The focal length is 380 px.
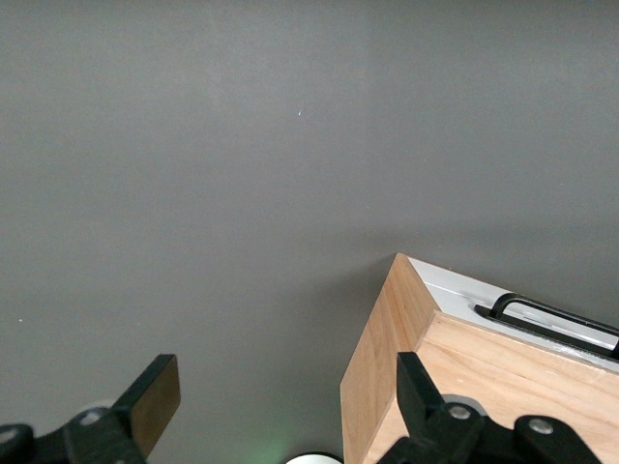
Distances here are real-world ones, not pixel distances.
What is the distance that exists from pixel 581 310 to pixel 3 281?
94.5 cm

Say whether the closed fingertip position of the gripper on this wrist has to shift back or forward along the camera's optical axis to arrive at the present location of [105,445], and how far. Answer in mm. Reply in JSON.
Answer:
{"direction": "back", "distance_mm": 73}

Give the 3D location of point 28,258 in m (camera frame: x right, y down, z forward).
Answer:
(-0.462, 0.037, 0.604)

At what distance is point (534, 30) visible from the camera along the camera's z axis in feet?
1.622

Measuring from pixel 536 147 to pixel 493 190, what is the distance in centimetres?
8.2

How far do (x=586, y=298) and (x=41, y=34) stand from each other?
2.941 ft

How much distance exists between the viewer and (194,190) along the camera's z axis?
0.566 meters

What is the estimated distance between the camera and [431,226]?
568 millimetres

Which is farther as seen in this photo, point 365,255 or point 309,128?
point 365,255

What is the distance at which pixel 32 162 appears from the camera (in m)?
0.563

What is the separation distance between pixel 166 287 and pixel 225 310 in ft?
0.337

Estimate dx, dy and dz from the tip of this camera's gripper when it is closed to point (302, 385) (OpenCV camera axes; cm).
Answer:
(-0.8, 19.7, 48.5)

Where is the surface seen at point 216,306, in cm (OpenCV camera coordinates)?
(-15.8, 11.6, 61.5)

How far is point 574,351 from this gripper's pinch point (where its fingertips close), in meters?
0.397

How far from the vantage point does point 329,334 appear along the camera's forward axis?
0.621 meters

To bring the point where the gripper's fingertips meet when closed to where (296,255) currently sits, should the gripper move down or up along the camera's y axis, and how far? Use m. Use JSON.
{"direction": "up", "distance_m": 0.032}

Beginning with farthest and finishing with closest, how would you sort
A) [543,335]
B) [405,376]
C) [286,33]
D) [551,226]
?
[551,226] → [286,33] → [543,335] → [405,376]

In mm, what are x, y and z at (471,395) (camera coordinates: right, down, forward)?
(169, 170, 395)

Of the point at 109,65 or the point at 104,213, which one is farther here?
the point at 104,213

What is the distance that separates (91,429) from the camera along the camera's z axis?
10.1 cm

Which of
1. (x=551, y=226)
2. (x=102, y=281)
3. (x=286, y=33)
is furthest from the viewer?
(x=102, y=281)

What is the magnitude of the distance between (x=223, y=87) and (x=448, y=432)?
1.729 ft

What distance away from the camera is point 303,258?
0.588 metres

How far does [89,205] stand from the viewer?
1.894 feet

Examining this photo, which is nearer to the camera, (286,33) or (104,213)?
(286,33)

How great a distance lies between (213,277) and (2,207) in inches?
13.63

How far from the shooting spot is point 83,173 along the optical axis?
1.851 feet
